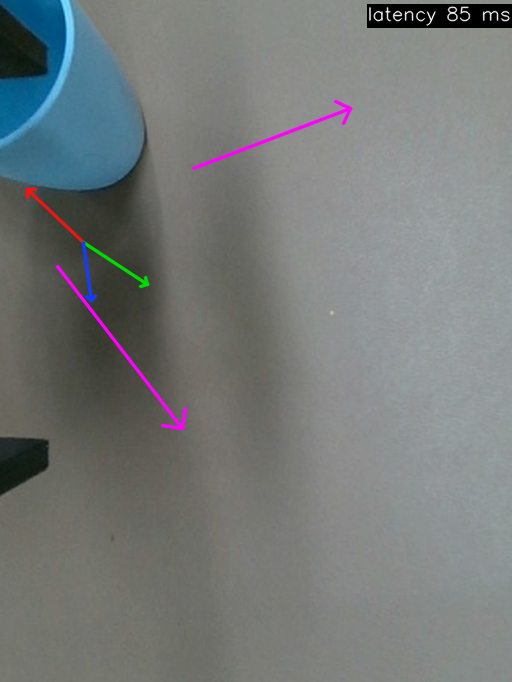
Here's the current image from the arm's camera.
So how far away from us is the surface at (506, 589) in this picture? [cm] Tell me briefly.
From the viewpoint of this photo, the surface at (506, 589) is 26.2 centimetres away.

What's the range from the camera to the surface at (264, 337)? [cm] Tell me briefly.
The range from the camera to the surface at (264, 337) is 28.1 centimetres.

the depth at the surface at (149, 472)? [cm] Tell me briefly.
The z-distance from the camera to the surface at (149, 472) is 29.4 centimetres.

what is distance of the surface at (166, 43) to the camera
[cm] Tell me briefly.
From where the picture was taken, the surface at (166, 43) is about 28.7 centimetres away.

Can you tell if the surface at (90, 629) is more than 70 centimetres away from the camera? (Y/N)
N

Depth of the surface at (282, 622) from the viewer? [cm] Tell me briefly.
The surface at (282, 622) has a depth from the camera of 28.2 centimetres.

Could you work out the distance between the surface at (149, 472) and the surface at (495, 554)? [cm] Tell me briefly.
Between the surface at (149, 472) and the surface at (495, 554), the distance is 15.7 centimetres.

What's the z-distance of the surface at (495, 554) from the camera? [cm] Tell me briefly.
The surface at (495, 554) appears at a camera distance of 26.2 centimetres.

